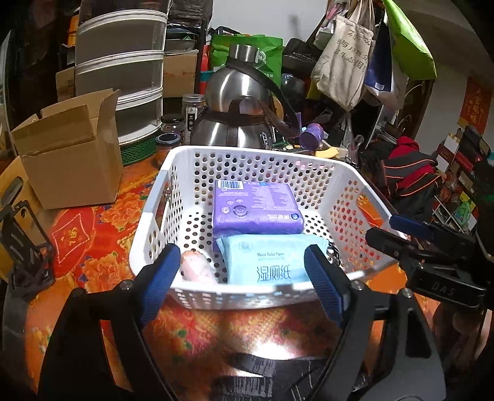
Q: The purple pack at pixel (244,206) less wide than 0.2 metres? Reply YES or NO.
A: YES
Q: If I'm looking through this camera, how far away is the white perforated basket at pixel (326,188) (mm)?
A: Estimated at 333 millimetres.
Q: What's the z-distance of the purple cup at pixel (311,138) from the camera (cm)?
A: Looks like 51.9 centimetres.
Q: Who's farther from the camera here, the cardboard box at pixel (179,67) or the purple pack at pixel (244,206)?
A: The cardboard box is the farther one.
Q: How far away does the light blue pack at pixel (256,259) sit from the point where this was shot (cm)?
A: Maybe 20.8 centimetres.
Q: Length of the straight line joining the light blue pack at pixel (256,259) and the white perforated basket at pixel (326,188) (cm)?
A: About 20.9 centimetres, straight-line.
